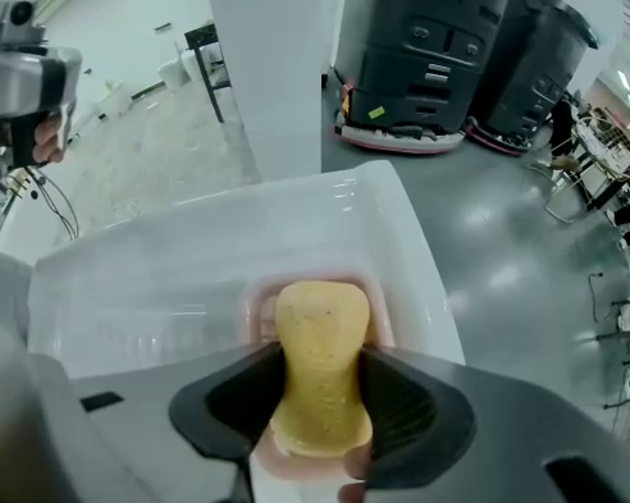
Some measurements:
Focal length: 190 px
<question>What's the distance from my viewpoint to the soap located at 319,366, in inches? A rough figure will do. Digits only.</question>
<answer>3</answer>
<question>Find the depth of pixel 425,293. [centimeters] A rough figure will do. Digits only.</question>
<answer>10</answer>
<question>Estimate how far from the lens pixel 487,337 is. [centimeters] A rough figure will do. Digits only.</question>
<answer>56</answer>
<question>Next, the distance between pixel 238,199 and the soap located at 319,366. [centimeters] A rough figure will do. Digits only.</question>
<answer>13</answer>
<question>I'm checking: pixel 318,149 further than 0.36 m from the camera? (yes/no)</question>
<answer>Yes</answer>
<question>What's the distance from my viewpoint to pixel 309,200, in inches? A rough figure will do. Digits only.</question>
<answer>6</answer>
